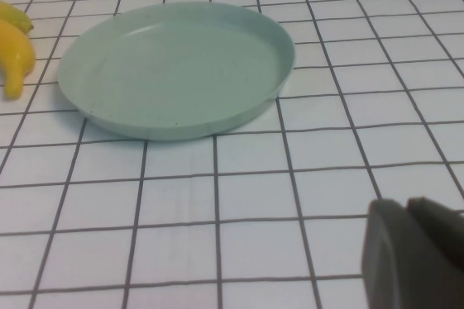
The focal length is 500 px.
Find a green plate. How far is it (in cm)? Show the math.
Position in the image: (174, 68)
Edges: (58, 71), (291, 71)
Size in the image = 291 - 58 = 233 px
True size: about 18.2 cm
Distance = focal length * true size / size in the image = 500 * 18.2 / 233 = 39.1 cm
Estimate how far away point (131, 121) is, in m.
0.365
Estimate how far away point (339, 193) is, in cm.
30.5
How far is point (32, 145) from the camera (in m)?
0.353
